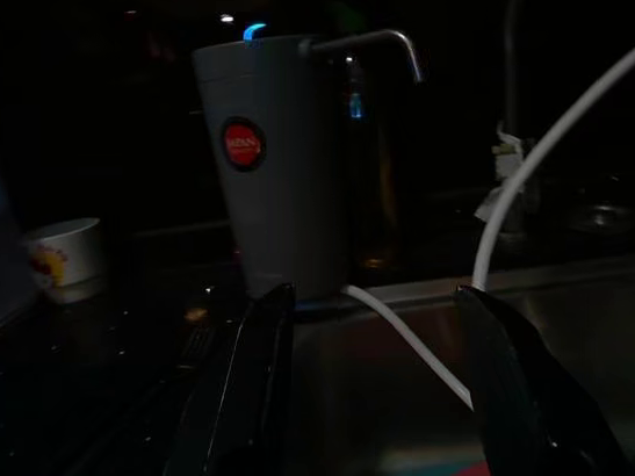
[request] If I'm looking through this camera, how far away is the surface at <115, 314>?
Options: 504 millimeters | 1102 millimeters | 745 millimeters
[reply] 504 millimeters
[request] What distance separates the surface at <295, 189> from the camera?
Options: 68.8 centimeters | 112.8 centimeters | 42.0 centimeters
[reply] 42.0 centimeters
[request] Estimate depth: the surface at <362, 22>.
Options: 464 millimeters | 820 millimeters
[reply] 464 millimeters
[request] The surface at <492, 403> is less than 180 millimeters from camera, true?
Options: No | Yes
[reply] Yes
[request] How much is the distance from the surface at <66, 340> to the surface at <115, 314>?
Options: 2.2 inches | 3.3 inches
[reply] 2.2 inches
